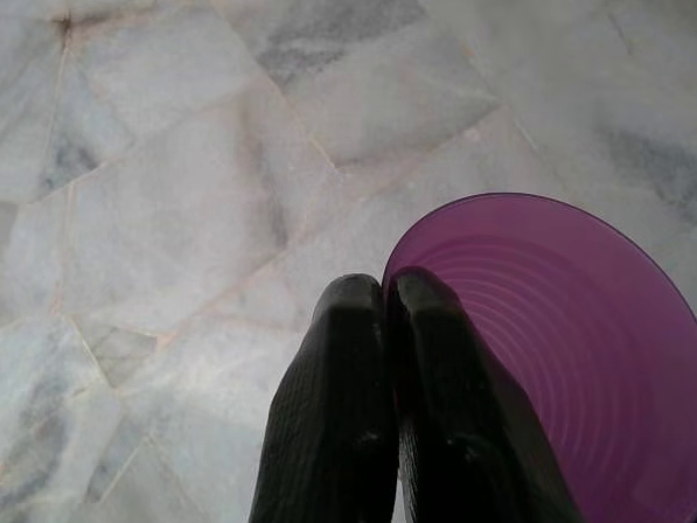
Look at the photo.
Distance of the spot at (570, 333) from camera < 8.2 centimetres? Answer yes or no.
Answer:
no
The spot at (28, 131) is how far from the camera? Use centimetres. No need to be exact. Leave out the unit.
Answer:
83
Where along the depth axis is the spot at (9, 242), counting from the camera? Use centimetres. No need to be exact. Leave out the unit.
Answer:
81
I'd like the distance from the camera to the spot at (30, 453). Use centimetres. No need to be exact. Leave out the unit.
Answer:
74
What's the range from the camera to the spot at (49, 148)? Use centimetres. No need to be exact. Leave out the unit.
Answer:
82
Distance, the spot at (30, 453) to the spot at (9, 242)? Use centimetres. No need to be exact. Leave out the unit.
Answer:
35
